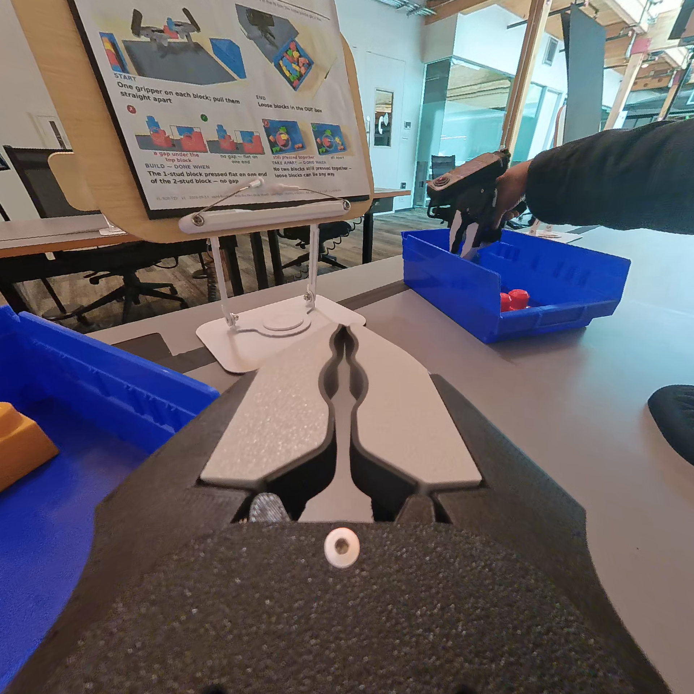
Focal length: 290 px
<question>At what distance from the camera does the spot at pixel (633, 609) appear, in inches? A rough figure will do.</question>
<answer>The spot at pixel (633, 609) lies at roughly 7 in from the camera.</answer>
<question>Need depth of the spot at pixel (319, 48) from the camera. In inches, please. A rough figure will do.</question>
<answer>The distance between the lens and the spot at pixel (319, 48) is 14 in.</answer>
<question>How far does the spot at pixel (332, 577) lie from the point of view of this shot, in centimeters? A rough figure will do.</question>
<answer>Measured from the camera, the spot at pixel (332, 577) is 5 cm away.</answer>
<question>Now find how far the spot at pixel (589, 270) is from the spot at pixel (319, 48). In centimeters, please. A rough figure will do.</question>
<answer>The distance separating the spot at pixel (319, 48) and the spot at pixel (589, 270) is roughly 48 cm.</answer>
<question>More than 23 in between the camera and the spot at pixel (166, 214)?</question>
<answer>no</answer>
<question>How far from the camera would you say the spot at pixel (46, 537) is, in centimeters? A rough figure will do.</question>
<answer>In camera coordinates, the spot at pixel (46, 537) has a depth of 20 cm.</answer>
